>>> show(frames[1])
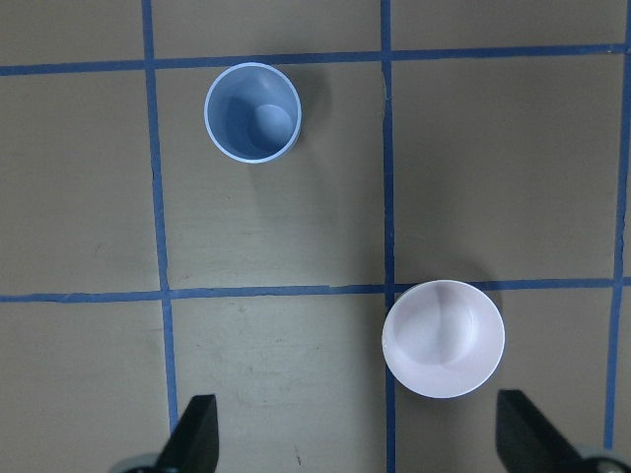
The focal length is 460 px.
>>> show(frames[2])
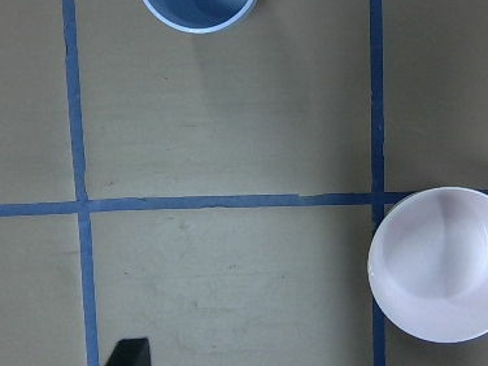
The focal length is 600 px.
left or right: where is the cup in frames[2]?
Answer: right
